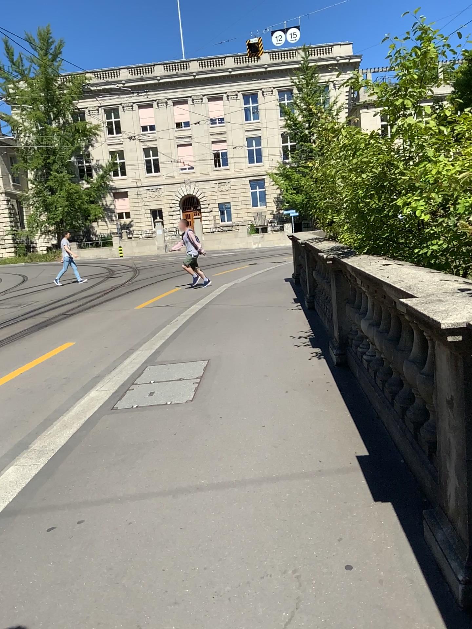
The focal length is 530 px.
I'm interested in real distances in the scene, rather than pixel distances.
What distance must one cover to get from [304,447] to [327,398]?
99 centimetres

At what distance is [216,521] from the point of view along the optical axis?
8.45 ft

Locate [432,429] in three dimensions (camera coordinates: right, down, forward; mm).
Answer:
(976, 585, 2623)

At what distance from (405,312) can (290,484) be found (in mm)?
1182

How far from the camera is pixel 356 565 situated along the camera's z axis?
2.14m

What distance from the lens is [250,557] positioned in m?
2.27

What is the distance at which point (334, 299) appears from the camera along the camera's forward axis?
4.98 metres

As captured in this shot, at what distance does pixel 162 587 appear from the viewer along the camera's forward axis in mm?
2146

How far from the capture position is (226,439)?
3547mm

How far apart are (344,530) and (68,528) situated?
1.38 m

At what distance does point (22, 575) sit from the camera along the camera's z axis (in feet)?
7.72

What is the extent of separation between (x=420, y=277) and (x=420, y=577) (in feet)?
4.29

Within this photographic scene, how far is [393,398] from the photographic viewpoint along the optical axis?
3.21 metres

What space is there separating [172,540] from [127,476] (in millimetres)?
798

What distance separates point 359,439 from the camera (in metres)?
3.33

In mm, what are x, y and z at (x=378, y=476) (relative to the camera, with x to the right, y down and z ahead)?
(754, 874, 2801)

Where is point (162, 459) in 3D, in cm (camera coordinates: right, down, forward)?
(-48, 94, 336)
